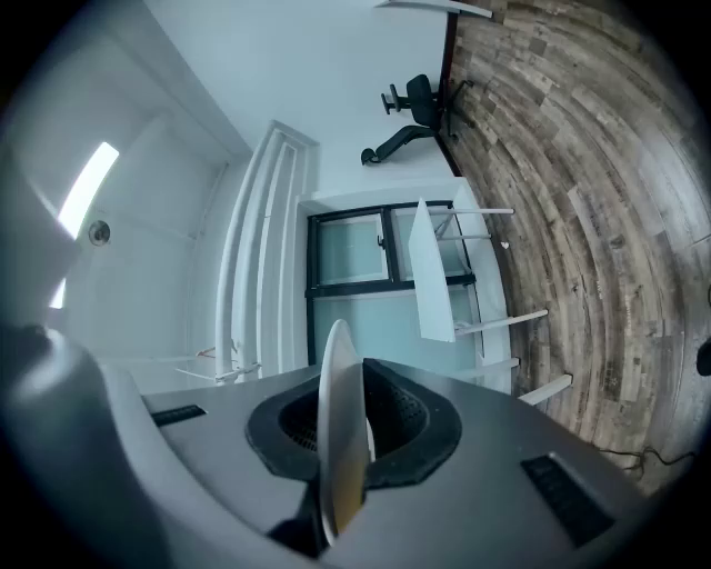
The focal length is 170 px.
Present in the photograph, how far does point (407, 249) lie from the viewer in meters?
1.62

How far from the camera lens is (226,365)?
0.81 metres

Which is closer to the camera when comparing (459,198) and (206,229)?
(459,198)

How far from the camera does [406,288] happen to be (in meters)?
1.47

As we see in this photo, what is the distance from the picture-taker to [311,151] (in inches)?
67.45

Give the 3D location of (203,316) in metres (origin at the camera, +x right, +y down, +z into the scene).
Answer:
(-1.596, 0.365, 1.376)

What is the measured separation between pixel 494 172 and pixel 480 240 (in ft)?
1.88

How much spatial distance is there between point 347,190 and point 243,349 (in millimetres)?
1571

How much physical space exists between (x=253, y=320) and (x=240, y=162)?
2228 millimetres

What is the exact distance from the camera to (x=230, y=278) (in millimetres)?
944

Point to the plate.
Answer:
[337, 413]

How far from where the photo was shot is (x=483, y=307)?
50.85 inches

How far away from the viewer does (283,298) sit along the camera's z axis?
4.500ft

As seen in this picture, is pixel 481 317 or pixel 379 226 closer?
pixel 481 317

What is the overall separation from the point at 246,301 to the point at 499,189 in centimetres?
202.6

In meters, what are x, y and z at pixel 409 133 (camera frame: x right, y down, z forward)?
(0.471, -1.321, 1.180)

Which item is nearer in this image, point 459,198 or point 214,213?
point 459,198

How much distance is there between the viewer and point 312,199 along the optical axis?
1.52 m
